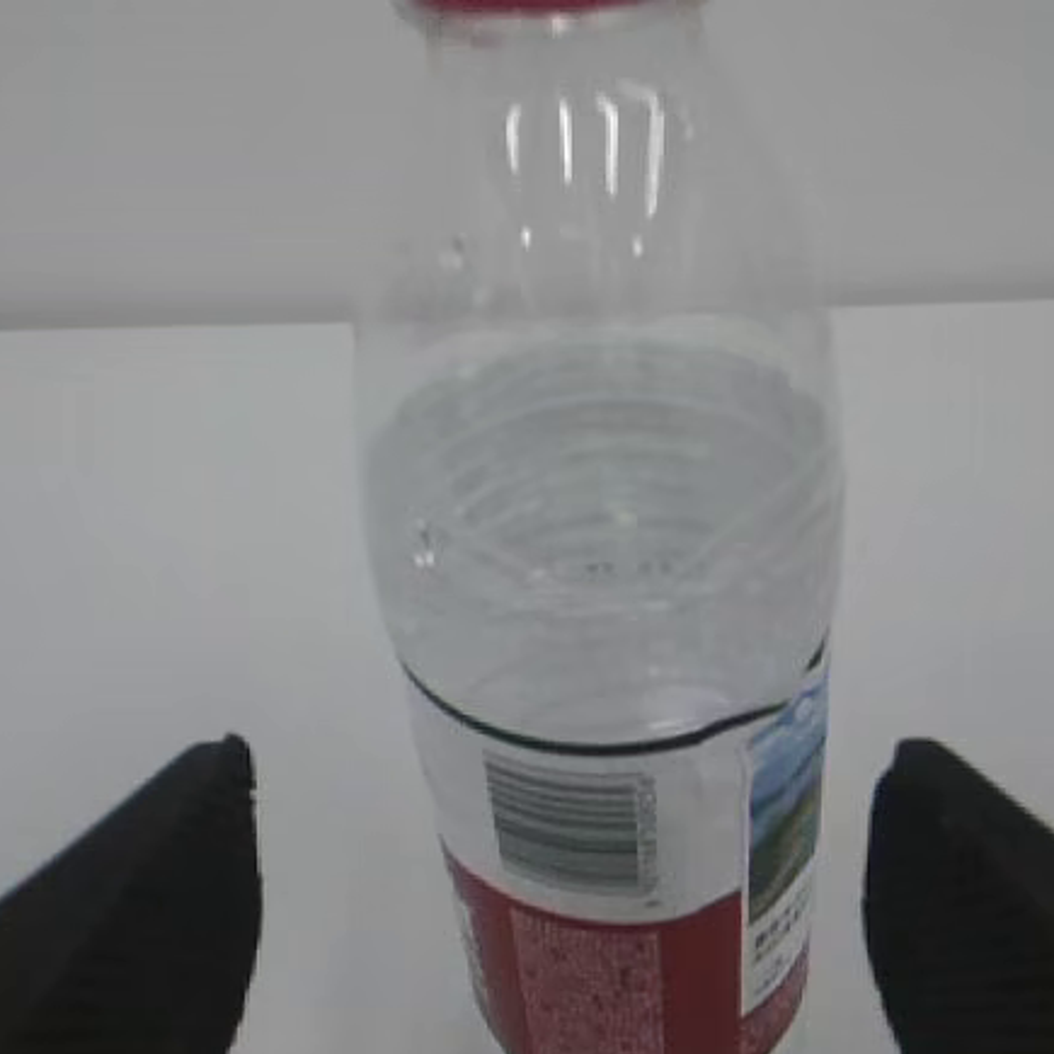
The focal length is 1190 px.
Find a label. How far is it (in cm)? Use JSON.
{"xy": [633, 883], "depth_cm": 16.5}
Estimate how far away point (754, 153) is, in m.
0.477
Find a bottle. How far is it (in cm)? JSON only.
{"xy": [669, 527], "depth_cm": 13.9}
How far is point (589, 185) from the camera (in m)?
0.490
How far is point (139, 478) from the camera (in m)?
0.443
